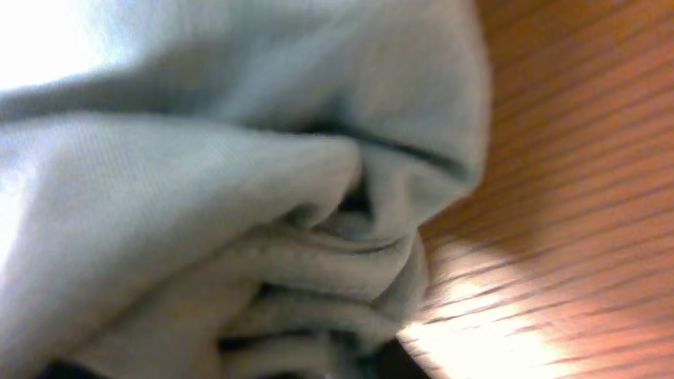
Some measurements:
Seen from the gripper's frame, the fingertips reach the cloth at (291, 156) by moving 0.8 cm to the left, 5.0 cm up and 1.2 cm back.
